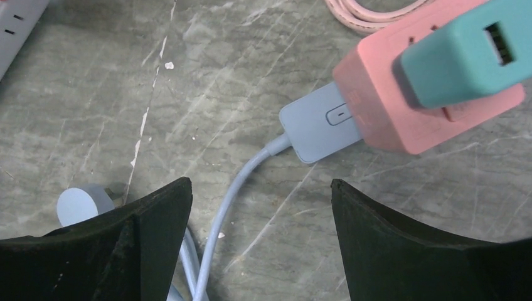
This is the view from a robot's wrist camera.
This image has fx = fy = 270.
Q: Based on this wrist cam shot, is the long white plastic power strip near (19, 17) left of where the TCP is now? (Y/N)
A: Y
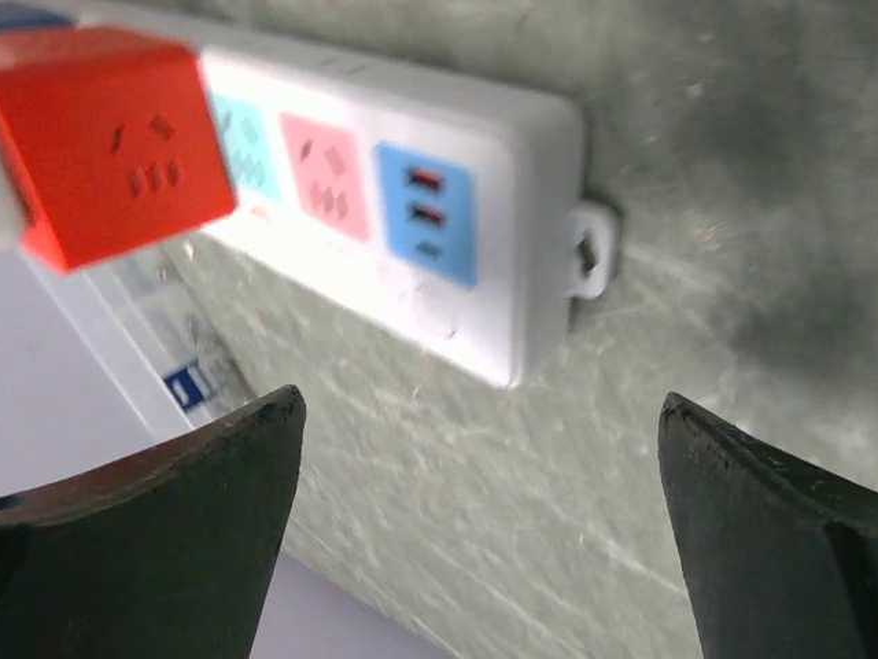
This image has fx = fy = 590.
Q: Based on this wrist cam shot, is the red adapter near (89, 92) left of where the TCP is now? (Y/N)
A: Y
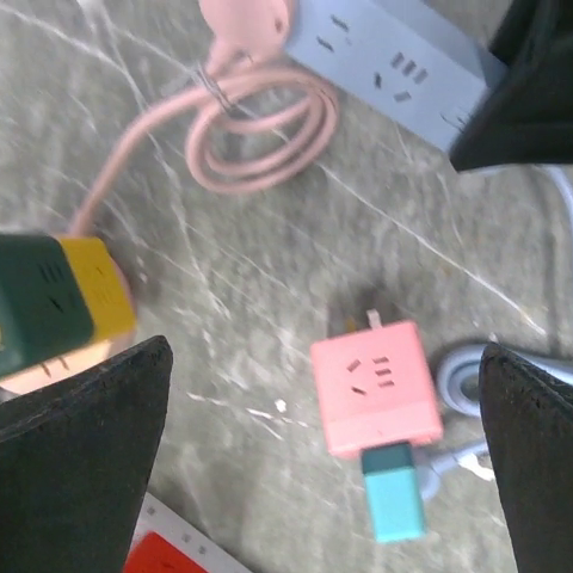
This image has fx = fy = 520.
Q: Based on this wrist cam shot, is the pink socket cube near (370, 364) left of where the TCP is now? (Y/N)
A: N
